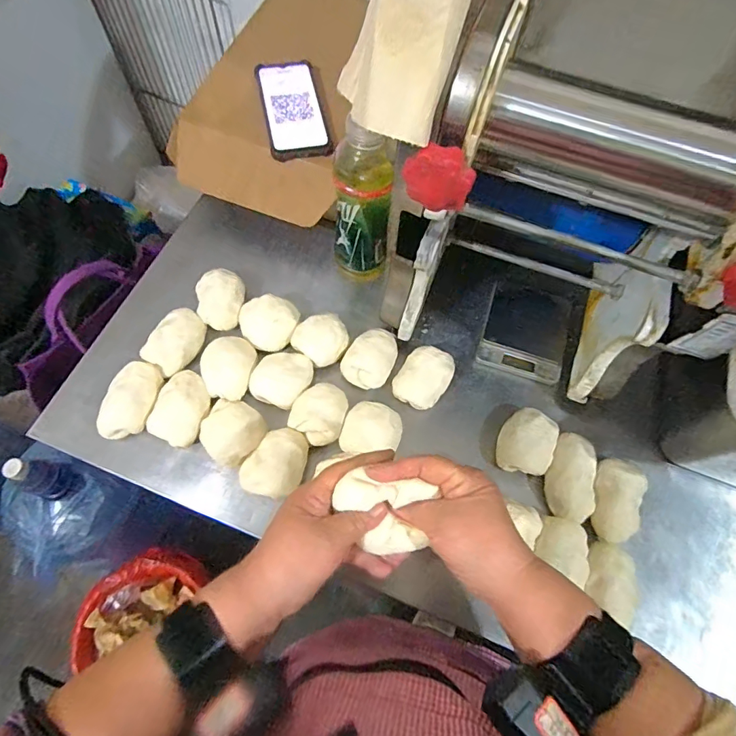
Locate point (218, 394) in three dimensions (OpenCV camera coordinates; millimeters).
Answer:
(-172, 31, 537)

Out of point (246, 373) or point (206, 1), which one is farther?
point (206, 1)

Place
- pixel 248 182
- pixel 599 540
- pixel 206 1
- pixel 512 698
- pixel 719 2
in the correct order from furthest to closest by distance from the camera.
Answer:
pixel 206 1 → pixel 248 182 → pixel 599 540 → pixel 719 2 → pixel 512 698

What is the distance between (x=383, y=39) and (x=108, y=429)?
0.462 meters

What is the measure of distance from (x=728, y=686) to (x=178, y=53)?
1350 mm

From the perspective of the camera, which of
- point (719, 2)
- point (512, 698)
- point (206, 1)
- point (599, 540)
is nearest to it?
point (512, 698)

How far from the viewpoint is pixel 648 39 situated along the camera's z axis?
0.346 meters

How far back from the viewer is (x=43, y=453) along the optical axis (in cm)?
95.8

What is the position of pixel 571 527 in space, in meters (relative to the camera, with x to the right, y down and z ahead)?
(0.215, 0.169, 0.491)

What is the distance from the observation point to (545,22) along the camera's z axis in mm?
352

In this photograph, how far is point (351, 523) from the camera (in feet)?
1.115

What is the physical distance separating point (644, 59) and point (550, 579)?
1.248 feet

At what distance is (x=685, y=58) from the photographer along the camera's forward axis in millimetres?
341

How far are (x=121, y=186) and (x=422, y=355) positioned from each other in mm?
1059

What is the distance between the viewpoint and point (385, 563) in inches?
14.42

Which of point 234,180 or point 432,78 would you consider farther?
point 234,180

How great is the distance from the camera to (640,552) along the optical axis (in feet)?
1.711

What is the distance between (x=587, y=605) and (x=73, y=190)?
1.121 meters

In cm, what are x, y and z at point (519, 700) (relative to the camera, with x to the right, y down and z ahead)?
(8.6, 19.0, 26.5)

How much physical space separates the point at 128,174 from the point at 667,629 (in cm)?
140.6

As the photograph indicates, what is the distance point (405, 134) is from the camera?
279 mm

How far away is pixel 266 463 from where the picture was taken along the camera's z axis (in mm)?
484

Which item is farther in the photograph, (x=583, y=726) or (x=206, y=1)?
(x=206, y=1)
